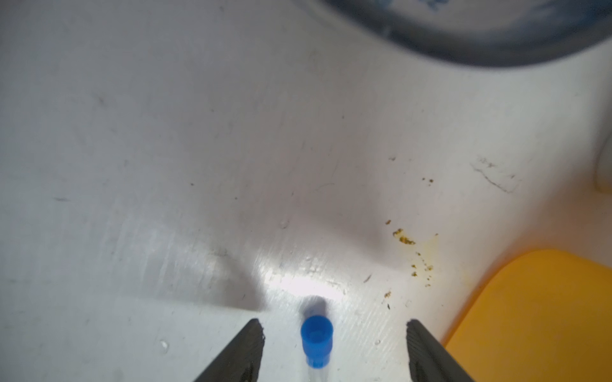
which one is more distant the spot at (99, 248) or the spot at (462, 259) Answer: spot at (462, 259)
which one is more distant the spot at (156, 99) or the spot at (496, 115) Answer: spot at (496, 115)
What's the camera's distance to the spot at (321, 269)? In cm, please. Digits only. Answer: 10.7
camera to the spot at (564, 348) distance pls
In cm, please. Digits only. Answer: 9.5
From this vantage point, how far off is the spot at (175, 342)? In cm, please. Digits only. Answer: 10.1
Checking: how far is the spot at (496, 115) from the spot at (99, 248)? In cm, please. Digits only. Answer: 17.5
